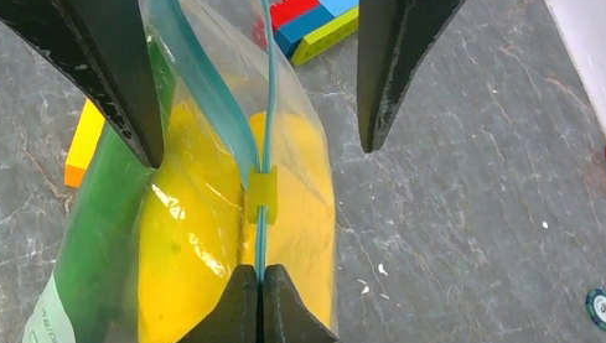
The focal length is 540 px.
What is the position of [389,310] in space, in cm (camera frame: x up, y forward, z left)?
(-11.0, 42.0, -6.8)

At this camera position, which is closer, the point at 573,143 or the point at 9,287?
the point at 9,287

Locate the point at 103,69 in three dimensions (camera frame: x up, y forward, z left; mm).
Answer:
(22, 115, 43)

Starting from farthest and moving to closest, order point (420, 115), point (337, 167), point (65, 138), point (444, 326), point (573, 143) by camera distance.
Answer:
1. point (573, 143)
2. point (420, 115)
3. point (337, 167)
4. point (444, 326)
5. point (65, 138)

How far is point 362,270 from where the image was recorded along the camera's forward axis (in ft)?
1.40

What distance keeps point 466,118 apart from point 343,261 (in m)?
0.23

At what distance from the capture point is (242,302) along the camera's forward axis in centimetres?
10.8

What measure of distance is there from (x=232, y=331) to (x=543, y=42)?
0.70 metres

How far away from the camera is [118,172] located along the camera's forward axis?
0.17m

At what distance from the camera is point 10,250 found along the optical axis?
1.072 feet

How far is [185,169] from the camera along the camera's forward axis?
169mm

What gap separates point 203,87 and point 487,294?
0.38 metres

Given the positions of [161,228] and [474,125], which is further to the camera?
[474,125]

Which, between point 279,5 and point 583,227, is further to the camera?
point 583,227

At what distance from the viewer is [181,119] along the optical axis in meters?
0.17

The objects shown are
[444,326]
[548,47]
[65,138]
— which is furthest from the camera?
[548,47]

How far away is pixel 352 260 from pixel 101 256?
0.27 metres

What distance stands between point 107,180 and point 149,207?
1.9 centimetres

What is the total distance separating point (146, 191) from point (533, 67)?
596mm

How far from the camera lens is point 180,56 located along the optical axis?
0.555 ft

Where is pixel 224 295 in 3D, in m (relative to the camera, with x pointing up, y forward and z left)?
(-0.027, 0.113, 0.017)

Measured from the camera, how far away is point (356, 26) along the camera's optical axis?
1.792ft

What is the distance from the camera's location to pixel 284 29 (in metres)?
0.47
